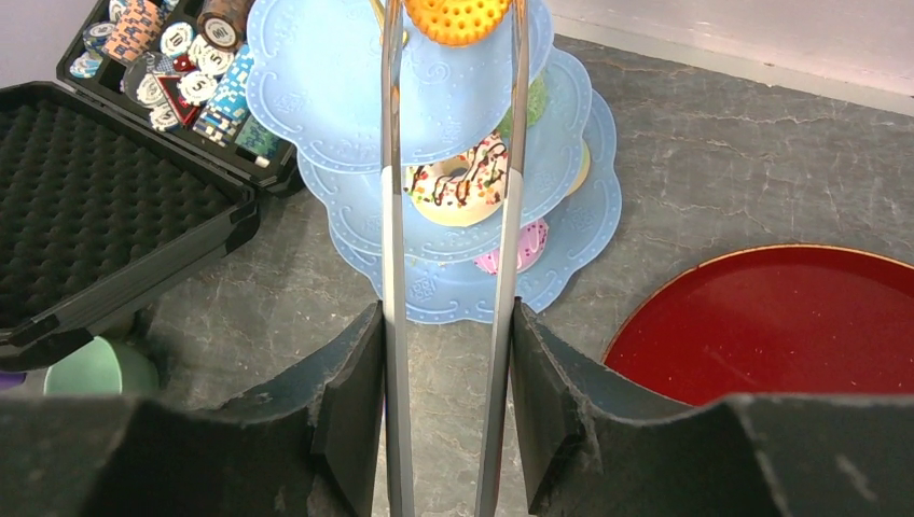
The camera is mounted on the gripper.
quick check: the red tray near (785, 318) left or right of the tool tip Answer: right
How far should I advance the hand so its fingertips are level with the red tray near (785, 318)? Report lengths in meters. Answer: approximately 0.103 m
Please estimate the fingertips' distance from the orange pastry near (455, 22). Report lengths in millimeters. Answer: approximately 107 mm
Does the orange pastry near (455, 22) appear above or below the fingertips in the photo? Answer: above
